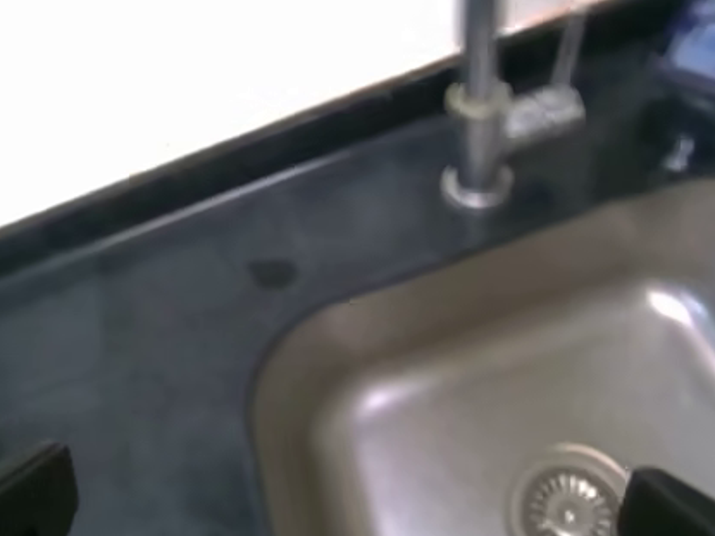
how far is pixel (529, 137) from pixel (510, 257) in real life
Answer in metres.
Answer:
0.085
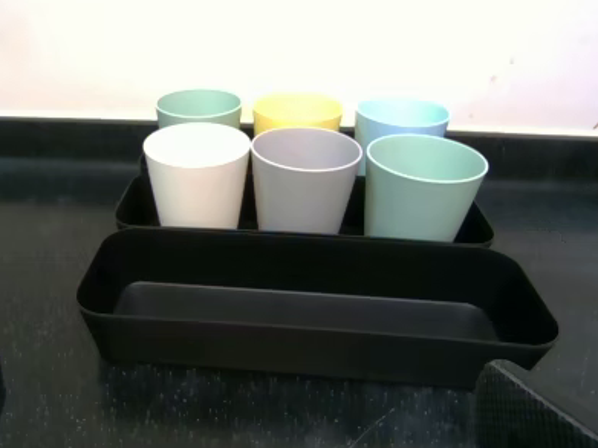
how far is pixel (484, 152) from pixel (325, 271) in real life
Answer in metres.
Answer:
0.304
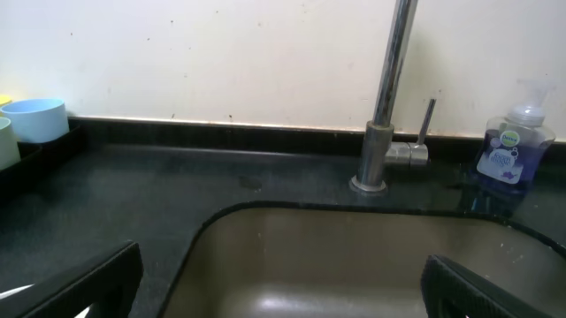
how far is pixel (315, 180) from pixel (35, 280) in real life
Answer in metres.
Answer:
0.319
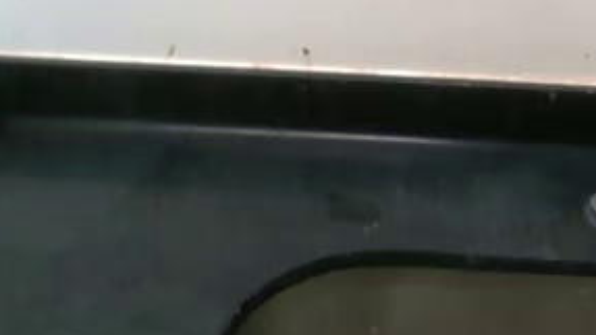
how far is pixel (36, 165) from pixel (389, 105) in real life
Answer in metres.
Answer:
0.234
